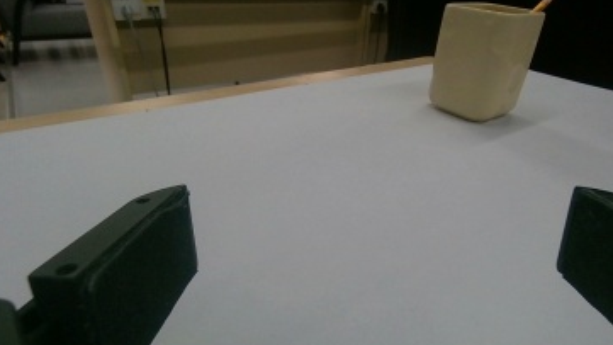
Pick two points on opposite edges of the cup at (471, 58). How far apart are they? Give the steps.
Physical size: about 9.8 cm
Opposite edges: (437, 51), (526, 70)
Apparent size = sqrt((526 - 437)^2 + (70 - 51)^2) = 91 px
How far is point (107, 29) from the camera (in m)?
1.342
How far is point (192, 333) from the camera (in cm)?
16.9
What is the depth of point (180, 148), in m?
0.315
